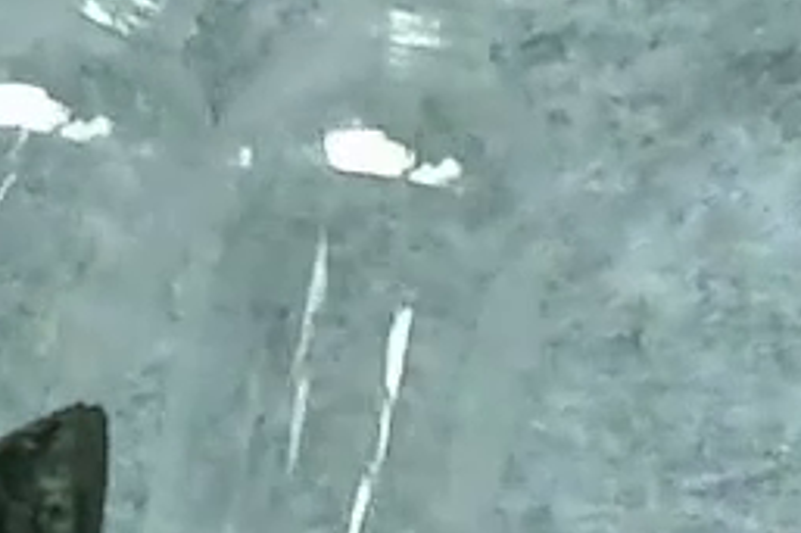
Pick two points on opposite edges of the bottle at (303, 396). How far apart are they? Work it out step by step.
Actual span ~ 4.7 cm
Edges: (175, 369), (507, 441)
Span in the image = sqrt((507 - 175)**2 + (441 - 369)**2) = 340 px
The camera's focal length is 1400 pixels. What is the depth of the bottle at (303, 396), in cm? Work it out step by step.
Depth = focal length * actual span / span in the image = 1400 * 4.7 / 340 = 19.4 cm
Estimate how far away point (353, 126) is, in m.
0.187
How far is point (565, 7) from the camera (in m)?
0.178
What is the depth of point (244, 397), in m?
0.196
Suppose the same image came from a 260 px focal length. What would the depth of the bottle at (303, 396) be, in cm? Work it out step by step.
Depth = focal length * actual span / span in the image = 260 * 4.7 / 340 = 3.6 cm
